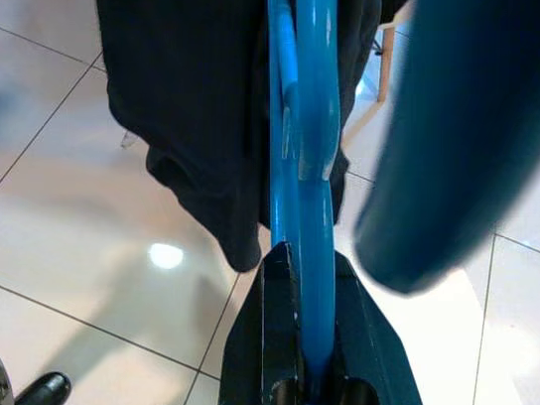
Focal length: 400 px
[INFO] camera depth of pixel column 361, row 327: 7.3 centimetres
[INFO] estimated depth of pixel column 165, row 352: 78.2 centimetres
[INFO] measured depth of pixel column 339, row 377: 6.6 centimetres
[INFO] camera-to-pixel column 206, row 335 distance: 81.8 centimetres
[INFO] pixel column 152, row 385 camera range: 75.4 centimetres
